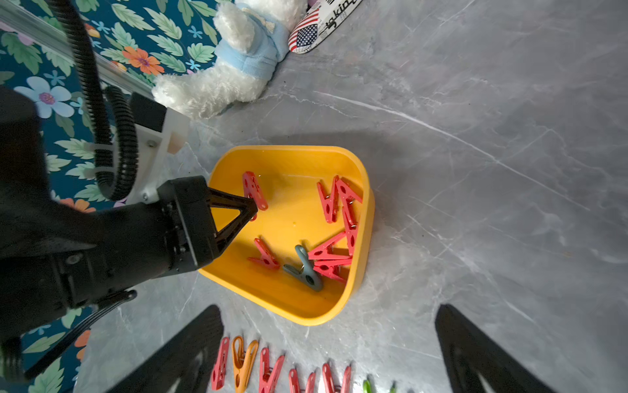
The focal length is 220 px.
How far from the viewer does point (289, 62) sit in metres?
0.406

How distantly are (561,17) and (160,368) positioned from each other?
0.396 m

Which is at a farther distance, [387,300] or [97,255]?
[387,300]

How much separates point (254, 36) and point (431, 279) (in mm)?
372

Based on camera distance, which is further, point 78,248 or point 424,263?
point 424,263

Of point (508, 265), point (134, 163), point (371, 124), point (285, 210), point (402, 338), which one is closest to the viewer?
point (134, 163)

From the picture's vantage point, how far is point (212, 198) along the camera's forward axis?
0.189 metres

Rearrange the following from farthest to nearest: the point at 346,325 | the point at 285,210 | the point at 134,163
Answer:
the point at 285,210
the point at 346,325
the point at 134,163

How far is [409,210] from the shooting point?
0.801ft

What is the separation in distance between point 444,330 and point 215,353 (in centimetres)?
9.6

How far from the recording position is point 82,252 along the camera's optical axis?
0.367 ft

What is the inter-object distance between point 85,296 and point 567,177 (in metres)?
0.349

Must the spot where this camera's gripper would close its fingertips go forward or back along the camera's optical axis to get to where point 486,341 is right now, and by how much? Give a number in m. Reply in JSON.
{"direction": "back", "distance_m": 0.025}

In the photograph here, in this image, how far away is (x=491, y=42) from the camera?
25.0cm

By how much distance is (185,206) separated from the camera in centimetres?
15.5

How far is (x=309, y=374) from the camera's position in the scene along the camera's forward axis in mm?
249

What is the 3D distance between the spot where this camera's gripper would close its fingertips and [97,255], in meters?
0.124

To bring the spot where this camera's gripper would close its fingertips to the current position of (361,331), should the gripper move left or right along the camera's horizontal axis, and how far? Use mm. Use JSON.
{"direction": "right", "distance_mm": 40}

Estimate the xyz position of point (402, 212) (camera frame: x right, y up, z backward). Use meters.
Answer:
(0.089, -0.022, -0.247)

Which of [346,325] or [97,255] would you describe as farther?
[346,325]

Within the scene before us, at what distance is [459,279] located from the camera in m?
0.208

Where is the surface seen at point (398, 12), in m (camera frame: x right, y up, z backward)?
(0.109, 0.244, -0.321)

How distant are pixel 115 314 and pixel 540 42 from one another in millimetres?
807

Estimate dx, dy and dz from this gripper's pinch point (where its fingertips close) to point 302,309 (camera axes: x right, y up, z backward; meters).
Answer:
(-0.021, -0.058, -0.121)

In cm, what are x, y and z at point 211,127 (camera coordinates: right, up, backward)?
(-24.1, 12.9, -47.4)

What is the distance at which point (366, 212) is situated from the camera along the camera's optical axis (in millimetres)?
198

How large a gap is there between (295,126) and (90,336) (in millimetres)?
640
